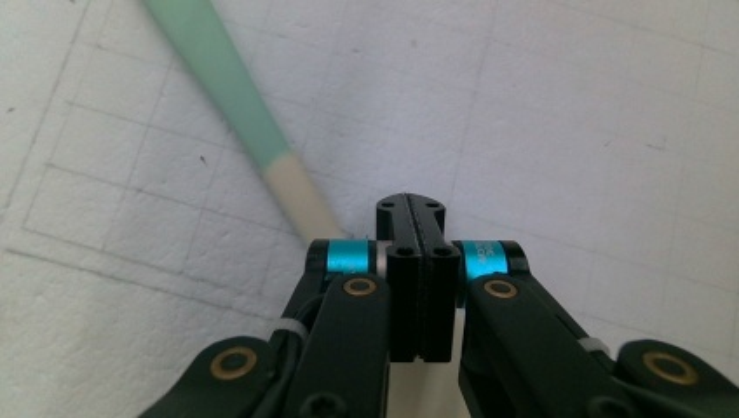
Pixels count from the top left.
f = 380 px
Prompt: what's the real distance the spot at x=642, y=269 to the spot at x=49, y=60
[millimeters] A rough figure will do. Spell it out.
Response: One hundred ninety-five millimetres

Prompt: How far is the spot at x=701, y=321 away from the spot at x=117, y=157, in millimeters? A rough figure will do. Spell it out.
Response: One hundred eighty-five millimetres

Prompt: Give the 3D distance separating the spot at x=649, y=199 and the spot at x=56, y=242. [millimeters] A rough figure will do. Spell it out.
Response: One hundred eighty-one millimetres

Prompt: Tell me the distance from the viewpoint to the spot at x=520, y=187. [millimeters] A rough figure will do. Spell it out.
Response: One hundred nineteen millimetres

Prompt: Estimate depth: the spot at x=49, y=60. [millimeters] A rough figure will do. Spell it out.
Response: One hundred fifteen millimetres

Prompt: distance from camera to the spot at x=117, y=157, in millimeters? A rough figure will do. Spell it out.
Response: One hundred thirteen millimetres

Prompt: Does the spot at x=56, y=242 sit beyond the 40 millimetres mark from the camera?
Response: Yep

